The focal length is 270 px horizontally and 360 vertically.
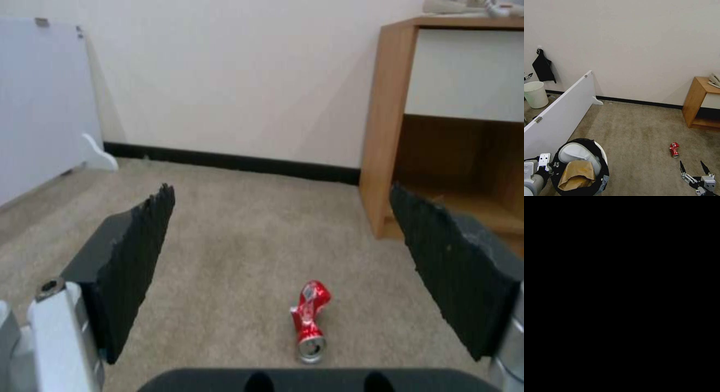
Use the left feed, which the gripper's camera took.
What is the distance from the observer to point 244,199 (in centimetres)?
93.4

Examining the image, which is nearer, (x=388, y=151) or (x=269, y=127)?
(x=388, y=151)

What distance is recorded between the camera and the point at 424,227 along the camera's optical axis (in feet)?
0.335

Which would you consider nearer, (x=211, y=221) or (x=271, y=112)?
(x=211, y=221)

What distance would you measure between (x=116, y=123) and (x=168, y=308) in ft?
2.830

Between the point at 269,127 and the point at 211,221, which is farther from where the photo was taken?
the point at 269,127

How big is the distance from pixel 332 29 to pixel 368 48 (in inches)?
5.31

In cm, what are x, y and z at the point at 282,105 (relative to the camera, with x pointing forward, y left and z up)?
(101.6, -7.3, 26.0)

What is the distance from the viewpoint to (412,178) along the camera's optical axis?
94.0cm

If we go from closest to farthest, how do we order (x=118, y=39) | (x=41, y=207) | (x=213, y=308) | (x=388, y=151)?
(x=213, y=308)
(x=388, y=151)
(x=41, y=207)
(x=118, y=39)

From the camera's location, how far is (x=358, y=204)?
934mm

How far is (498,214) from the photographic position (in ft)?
2.479

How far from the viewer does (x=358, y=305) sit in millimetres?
582

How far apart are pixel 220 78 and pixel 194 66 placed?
10.8 cm

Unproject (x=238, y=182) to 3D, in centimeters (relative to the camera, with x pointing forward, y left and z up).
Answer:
(103.1, 9.7, 4.0)

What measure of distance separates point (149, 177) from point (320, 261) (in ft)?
2.365

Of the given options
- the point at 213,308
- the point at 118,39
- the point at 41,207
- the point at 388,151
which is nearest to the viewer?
the point at 213,308

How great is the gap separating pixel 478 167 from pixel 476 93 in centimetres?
40.9

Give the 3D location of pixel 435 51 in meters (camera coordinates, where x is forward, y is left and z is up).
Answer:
(0.595, -0.390, 0.245)

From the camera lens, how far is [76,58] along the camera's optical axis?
1.021m

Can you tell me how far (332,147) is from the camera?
1034 millimetres

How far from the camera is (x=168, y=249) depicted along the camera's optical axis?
0.704 meters

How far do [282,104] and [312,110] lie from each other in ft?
0.376
